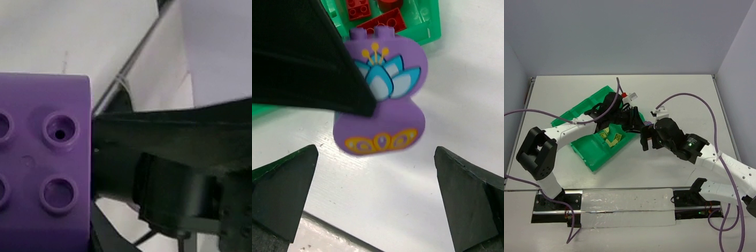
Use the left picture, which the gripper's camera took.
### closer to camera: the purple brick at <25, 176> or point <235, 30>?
The purple brick at <25, 176>

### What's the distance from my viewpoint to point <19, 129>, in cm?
Approximately 11.1 centimeters

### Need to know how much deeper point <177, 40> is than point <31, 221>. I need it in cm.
Approximately 58.2 centimeters

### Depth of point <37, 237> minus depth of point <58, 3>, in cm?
Approximately -31.1 centimeters

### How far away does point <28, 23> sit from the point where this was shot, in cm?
Approximately 38.0 centimeters

